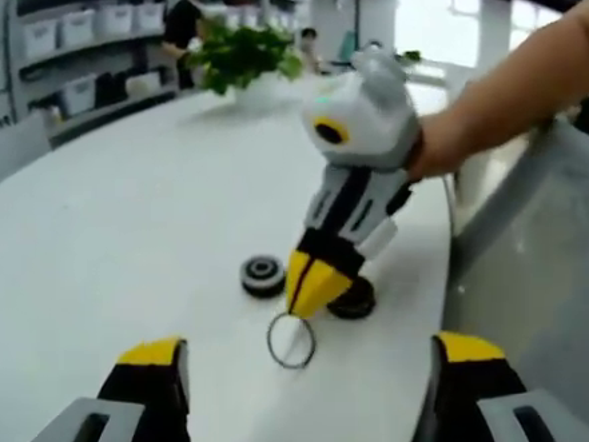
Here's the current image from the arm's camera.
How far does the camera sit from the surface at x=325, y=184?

about 23.9 cm

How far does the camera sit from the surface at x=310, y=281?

about 19.8 cm

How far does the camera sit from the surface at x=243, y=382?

about 18.6 cm

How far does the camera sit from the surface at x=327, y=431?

about 15.3 cm

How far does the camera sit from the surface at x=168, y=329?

about 22.2 cm

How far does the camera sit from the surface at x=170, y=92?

about 240.9 cm

